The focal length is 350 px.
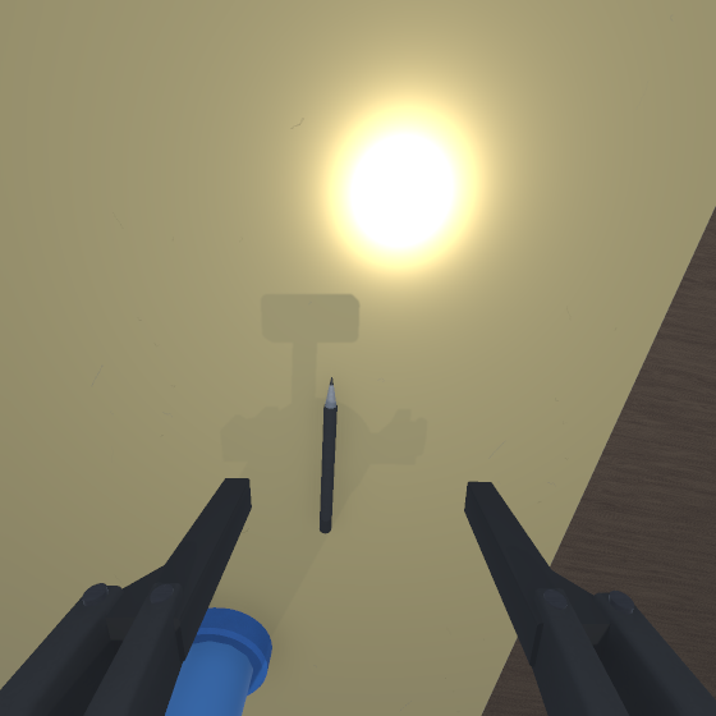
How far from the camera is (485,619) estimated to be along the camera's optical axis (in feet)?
1.005

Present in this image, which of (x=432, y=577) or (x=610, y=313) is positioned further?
(x=432, y=577)

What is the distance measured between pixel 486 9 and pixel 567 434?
262 millimetres

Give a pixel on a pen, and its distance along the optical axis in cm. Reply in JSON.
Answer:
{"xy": [327, 459], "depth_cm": 25.0}

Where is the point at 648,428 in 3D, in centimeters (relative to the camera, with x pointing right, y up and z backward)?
(97.0, -23.7, -116.2)

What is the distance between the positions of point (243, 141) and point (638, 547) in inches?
70.05

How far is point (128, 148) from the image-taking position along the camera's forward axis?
0.202 meters

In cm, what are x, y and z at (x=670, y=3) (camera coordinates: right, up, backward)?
(16.2, 18.4, -18.1)

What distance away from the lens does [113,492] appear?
271mm

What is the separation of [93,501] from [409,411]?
0.257 meters

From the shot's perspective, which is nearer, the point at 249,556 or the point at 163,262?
the point at 163,262

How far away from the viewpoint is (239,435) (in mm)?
256

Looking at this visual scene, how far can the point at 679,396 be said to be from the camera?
112.8cm

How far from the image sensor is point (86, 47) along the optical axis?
0.618ft

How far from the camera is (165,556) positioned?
0.948 feet

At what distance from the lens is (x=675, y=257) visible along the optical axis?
217 mm

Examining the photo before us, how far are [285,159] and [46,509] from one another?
1.053 feet

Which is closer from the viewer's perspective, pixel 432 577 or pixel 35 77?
pixel 35 77
